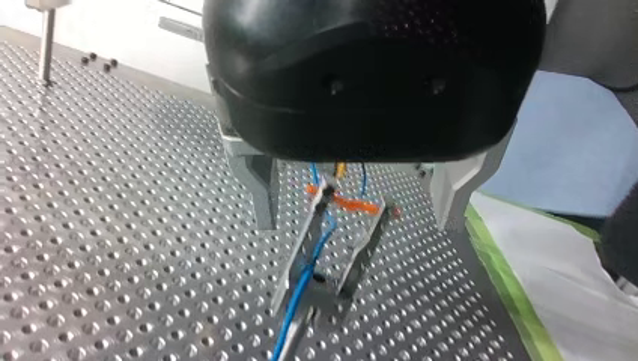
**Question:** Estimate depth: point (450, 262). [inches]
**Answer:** 20.5 in from the camera.

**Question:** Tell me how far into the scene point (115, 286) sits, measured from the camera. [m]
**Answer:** It's 0.316 m away.

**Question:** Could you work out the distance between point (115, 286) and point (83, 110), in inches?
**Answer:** 11.2 in or so.

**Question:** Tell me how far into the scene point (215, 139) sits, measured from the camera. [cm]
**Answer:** 57.8 cm from the camera.

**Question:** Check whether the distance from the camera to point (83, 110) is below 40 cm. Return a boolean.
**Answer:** false

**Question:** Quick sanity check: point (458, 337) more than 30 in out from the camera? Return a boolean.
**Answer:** false

